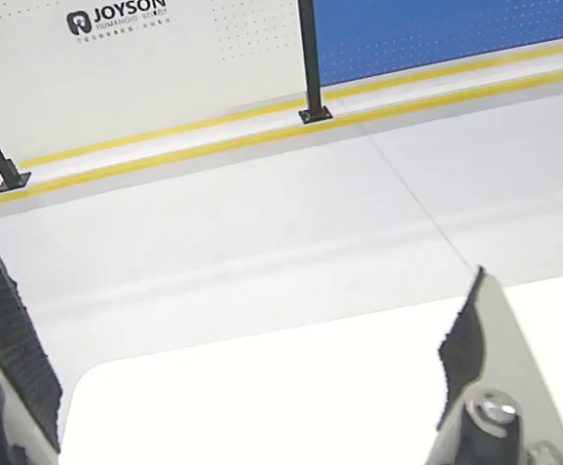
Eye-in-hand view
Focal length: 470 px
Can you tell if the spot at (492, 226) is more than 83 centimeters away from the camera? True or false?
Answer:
true
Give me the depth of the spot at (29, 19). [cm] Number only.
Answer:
173.7
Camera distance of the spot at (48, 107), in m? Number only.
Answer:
1.953
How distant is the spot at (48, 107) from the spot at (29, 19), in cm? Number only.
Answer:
35.5
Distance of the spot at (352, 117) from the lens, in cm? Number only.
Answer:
205.3
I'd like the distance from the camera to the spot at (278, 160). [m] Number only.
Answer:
1.900
